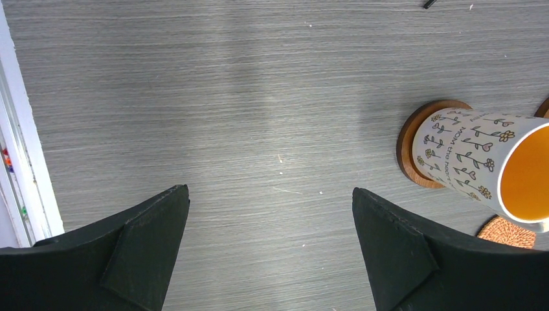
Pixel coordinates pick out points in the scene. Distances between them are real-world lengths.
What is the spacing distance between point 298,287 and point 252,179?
16.6 centimetres

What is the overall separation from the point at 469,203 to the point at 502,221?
2.31 inches

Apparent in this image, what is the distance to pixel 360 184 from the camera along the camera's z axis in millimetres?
345

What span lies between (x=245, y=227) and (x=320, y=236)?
0.315 feet

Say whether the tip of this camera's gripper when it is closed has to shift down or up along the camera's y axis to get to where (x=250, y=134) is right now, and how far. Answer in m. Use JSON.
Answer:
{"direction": "up", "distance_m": 0.043}

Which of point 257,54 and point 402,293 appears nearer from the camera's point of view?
point 402,293

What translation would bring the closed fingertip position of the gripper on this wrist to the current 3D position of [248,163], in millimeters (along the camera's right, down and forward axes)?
(-26, -11, 168)

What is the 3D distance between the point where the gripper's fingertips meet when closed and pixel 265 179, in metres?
0.176

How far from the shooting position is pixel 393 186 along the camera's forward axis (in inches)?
13.89

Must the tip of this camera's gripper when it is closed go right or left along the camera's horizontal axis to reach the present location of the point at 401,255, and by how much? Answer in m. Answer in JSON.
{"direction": "right", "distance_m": 0.045}

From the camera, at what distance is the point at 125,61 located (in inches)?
10.70

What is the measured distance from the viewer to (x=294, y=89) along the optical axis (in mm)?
303

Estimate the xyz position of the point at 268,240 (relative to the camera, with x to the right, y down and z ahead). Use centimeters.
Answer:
(-0.7, 10.2, 34.6)

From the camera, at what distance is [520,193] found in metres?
0.259

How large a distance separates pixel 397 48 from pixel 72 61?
33.4cm

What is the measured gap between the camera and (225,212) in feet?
1.077

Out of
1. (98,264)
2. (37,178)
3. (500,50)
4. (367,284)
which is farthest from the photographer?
(367,284)

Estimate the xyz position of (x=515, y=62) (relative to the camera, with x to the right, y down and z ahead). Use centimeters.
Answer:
(29.0, -11.4, 33.3)

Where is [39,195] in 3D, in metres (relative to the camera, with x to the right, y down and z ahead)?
(-0.248, 0.040, 0.292)

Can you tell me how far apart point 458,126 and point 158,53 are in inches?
11.91

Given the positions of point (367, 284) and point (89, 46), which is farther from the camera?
point (367, 284)

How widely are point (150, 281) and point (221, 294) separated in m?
0.285

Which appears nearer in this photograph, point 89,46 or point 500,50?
point 89,46

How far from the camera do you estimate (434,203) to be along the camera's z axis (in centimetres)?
36.9

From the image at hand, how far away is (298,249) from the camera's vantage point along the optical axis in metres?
0.356

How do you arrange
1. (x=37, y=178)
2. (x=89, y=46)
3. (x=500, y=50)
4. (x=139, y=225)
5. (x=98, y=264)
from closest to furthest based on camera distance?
(x=98, y=264)
(x=139, y=225)
(x=89, y=46)
(x=37, y=178)
(x=500, y=50)

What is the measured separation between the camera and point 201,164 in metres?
0.309
